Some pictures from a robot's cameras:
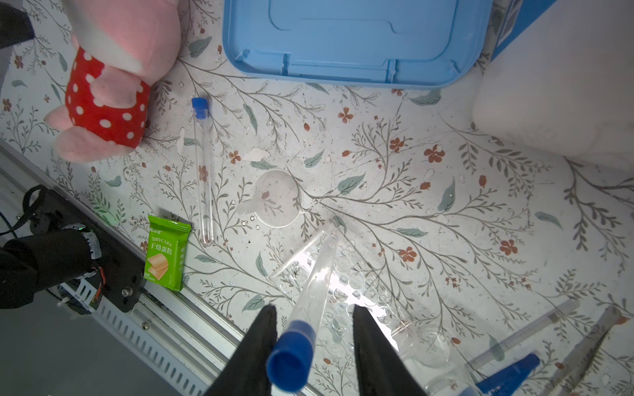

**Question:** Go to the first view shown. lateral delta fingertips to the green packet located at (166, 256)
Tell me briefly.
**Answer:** Should be 17.8 cm left.

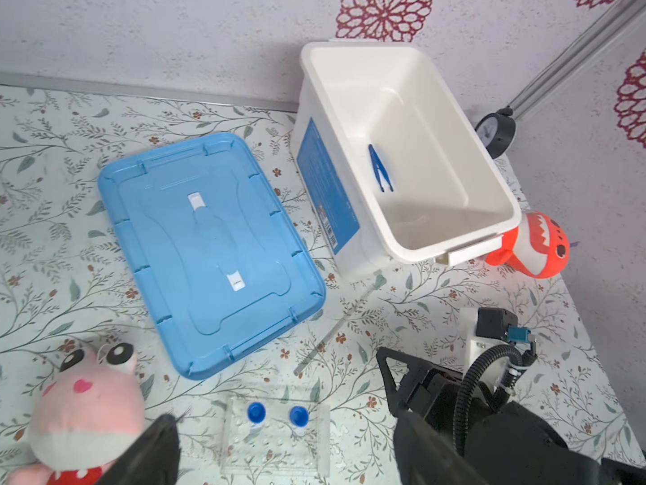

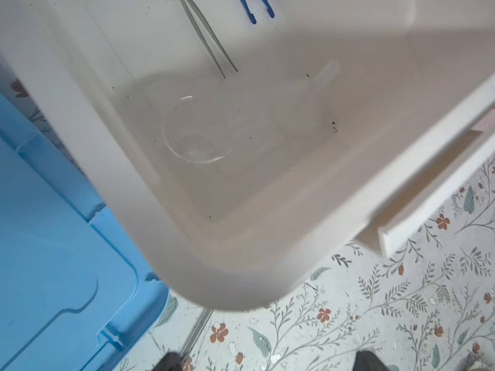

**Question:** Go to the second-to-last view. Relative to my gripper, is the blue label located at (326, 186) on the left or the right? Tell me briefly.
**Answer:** Confirmed: right.

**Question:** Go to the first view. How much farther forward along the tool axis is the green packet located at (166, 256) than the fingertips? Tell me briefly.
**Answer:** 14.8 cm.

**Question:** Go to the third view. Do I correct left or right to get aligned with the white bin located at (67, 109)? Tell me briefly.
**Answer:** Left, I think.

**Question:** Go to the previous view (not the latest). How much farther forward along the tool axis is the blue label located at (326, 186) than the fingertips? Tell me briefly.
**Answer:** Looks like 39.7 cm.

